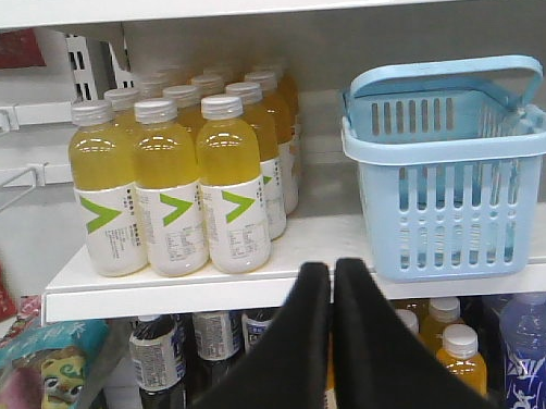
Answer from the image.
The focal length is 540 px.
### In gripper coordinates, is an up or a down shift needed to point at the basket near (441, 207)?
Down.

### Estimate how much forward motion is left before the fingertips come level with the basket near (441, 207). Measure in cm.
Roughly 34.2 cm.

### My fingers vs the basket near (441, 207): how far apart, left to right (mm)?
108 mm right.

